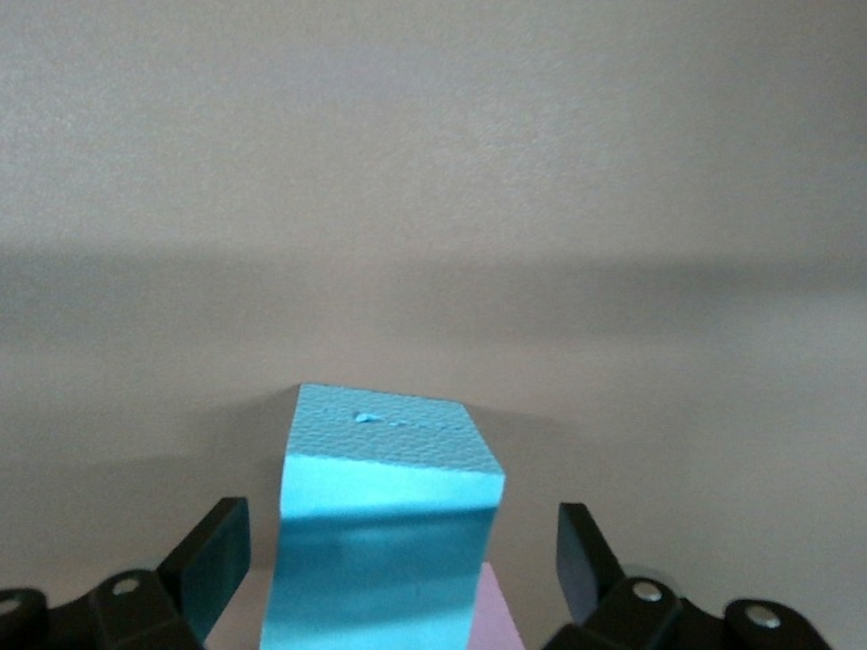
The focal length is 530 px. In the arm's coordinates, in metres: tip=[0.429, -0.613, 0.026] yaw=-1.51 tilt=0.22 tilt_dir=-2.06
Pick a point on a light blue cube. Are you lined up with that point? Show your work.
Light blue cube: pixel (386, 522)
Going straight down, the gripper lands at: (404, 529)
Error right in the picture ~ -0.007 m
Error up in the picture ~ 0.017 m
Picture right, in the arm's axes = (cos(yaw), sin(yaw)) = (cos(-1.51), sin(-1.51)) = (0.061, -0.998)
Picture up, in the arm's axes = (-sin(yaw), cos(yaw)) = (0.998, 0.061)
Move = error right * picture right + error up * picture up = -0.007 * (0.061, -0.998) + 0.017 * (0.998, 0.061) = (0.017, 0.008) m
New position = tip + move = (0.429, -0.613) + (0.017, 0.008) = (0.446, -0.605) m
Length of the move = sqrt(0.017**2 + 0.008**2) = 0.019 m
Lined up (within 0.02 m)? 0.019 < 0.02, so yes
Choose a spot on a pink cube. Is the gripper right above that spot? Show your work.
Pink cube: pixel (496, 618)
Going straight down, the gripper lands at: (404, 529)
Error right in the picture ~ 0.031 m
Error up in the picture ~ -0.043 m
Picture right, in the arm's axes = (cos(yaw), sin(yaw)) = (cos(-1.51), sin(-1.51)) = (0.061, -0.998)
Picture up, in the arm's axes = (-sin(yaw), cos(yaw)) = (0.998, 0.061)
Move = error right * picture right + error up * picture up = 0.031 * (0.061, -0.998) + (-0.043) * (0.998, 0.061) = (-0.041, -0.034) m
New position = tip + move = (0.429, -0.613) + (-0.041, -0.034) = (0.388, -0.647) m
Length of the move = sqrt((-0.041)**2 + (-0.034)**2) = 0.053 m
Lined up (within 0.02 m)? 0.053 >= 0.02, so no
